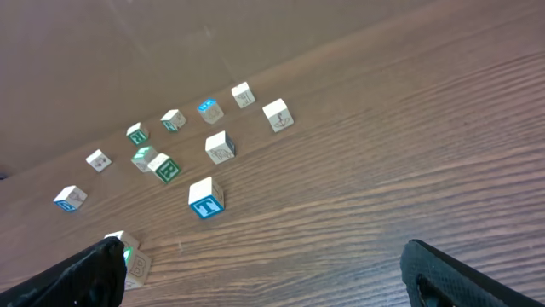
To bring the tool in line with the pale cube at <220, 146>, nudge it left.
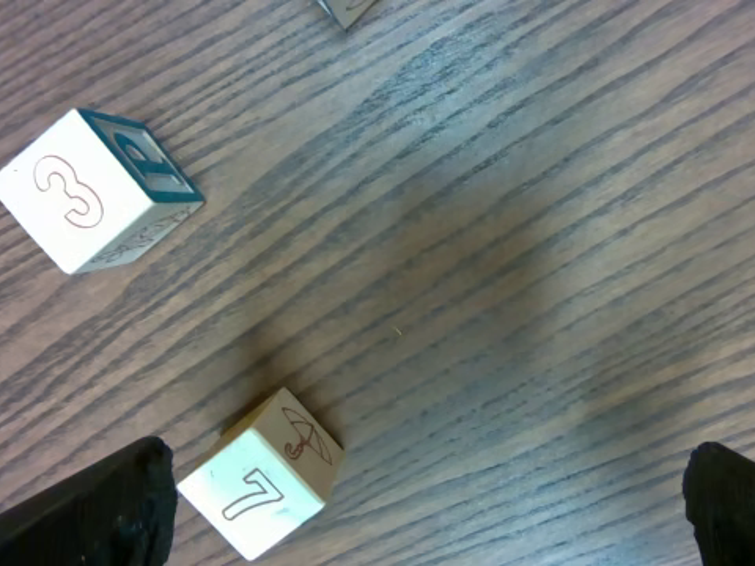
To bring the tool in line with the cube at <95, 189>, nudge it left.
